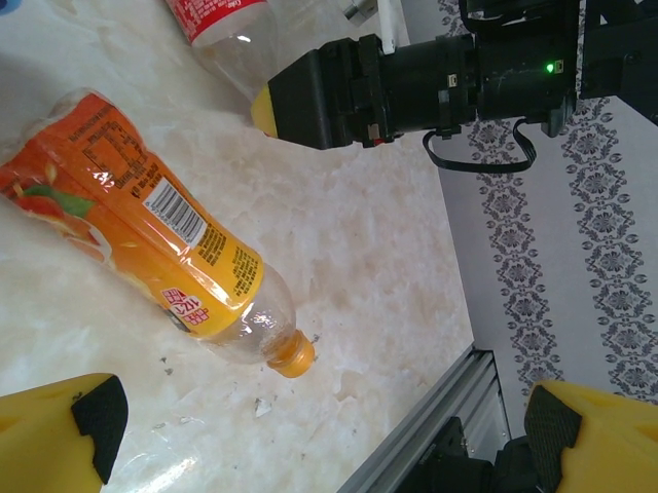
**Question:** If I nudge the red-label bottle at (221, 25) horizontally to increase its separation from the gripper, does it move right or left?
**Answer:** left

**Question:** Of the two upright gridlines in a rule-of-thirds overlay, which one, left or right, is closer to the orange-label bottle at (155, 236)?
**Answer:** left

**Question:** Which way should the red-label bottle at (221, 25) slide to get farther from the centre of the photo, left or right?
**Answer:** left

